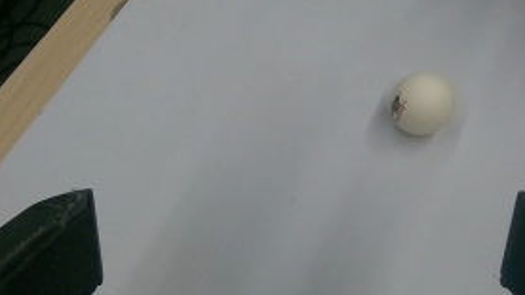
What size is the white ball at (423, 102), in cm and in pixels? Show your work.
Real span ≈ 3.8 cm
Endpoints: (423, 73), (423, 134)
Apparent span = 134 - 73 = 61 px
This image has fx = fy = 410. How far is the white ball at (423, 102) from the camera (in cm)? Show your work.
Depth = focal length * real span / apparent span = 410 * 3.8 / 61 = 25.5 cm
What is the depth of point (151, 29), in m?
0.403
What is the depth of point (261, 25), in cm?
37.2
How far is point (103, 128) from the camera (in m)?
0.353
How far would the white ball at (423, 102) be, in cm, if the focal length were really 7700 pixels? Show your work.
Depth = focal length * real span / apparent span = 7700 * 3.8 / 61 = 479.7 cm
